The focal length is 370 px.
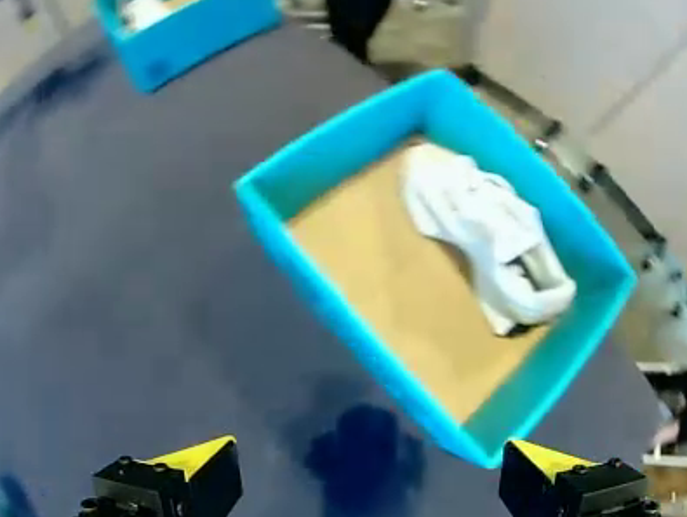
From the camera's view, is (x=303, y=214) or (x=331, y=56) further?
(x=331, y=56)

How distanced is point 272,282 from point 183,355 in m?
0.15

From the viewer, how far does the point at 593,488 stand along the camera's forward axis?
0.06m

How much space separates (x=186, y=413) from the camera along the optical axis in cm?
40.3

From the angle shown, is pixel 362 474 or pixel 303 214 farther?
pixel 303 214

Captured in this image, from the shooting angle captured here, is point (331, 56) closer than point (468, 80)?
Yes

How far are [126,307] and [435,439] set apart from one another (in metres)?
0.45

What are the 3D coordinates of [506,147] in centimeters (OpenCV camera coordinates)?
(20.4, -14.9, 42.2)

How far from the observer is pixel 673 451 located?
34.78 inches

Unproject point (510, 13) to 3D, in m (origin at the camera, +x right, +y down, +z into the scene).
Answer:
(0.691, -1.123, 1.234)

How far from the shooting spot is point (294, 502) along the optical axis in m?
0.37

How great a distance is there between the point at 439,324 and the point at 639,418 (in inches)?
16.13

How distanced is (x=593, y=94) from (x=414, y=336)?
5.001 ft

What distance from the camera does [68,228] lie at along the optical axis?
18.99 inches

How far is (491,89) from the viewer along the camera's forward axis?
5.577 ft

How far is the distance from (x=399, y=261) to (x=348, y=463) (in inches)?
10.49

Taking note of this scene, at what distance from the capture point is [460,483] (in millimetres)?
387

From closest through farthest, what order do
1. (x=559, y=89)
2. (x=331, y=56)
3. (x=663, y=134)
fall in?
(x=331, y=56) < (x=663, y=134) < (x=559, y=89)

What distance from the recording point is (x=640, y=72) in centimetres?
95.9

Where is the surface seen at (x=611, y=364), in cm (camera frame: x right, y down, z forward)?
(42.6, 15.5, 45.2)

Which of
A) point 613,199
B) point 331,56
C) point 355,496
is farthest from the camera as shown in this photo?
point 613,199

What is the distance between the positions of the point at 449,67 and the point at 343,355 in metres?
1.83

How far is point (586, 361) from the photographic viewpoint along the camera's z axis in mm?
452
